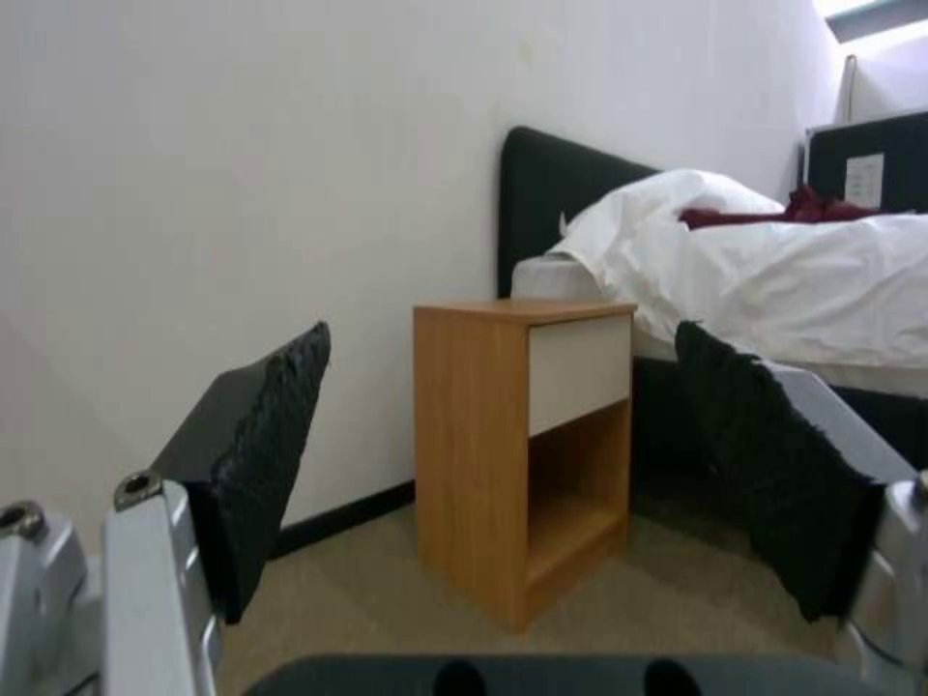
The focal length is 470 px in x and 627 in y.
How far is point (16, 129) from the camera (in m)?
0.726
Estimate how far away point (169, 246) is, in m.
0.872
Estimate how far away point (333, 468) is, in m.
1.129
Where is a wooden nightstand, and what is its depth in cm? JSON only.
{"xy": [523, 380], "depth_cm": 79.2}
